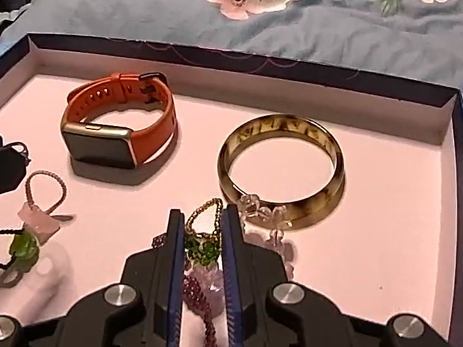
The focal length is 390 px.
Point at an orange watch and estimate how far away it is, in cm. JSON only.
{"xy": [107, 145], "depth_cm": 19.6}
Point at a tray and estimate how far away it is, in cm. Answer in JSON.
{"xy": [393, 248], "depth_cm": 15.1}
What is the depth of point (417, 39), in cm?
42.0
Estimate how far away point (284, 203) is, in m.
0.164
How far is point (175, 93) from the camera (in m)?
0.244
